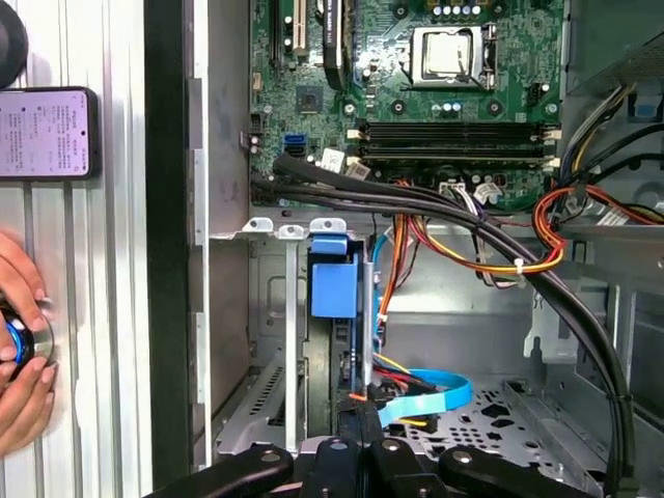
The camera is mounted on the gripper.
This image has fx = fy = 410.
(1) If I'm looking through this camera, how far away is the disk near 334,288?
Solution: 19.6 centimetres
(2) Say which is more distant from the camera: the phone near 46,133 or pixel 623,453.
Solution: the phone near 46,133
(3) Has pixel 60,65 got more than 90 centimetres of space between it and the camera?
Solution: nope
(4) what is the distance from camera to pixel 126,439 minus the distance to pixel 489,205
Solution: 6.0 centimetres
